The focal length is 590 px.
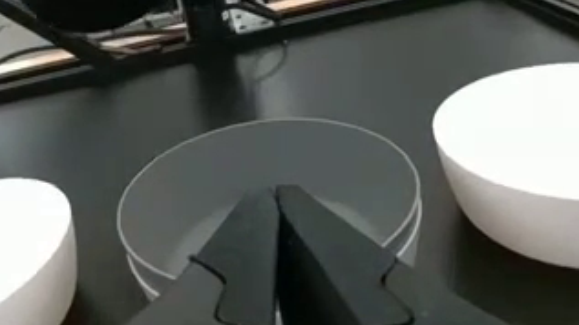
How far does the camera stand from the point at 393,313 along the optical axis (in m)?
0.065

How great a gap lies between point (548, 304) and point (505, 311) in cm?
2.2

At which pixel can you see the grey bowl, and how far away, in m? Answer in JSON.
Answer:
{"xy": [269, 152], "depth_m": 0.397}

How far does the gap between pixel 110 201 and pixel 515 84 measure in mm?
311

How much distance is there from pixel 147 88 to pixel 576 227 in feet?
1.588

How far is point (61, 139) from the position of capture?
22.84 inches

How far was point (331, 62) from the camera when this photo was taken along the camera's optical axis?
64.3cm

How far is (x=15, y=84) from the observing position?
0.716 meters

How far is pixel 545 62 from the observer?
0.560 m

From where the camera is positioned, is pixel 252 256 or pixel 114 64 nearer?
pixel 252 256

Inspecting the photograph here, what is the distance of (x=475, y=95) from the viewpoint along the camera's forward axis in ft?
1.344

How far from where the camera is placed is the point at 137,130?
1.882 ft

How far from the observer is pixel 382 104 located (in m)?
0.539

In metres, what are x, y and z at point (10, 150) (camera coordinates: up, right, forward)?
(0.011, -0.287, 0.579)

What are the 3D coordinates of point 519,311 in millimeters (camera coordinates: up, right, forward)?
(-73, 113, 320)

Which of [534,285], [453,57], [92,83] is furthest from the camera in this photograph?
[92,83]

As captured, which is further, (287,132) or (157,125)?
(157,125)

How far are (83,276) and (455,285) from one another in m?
0.231
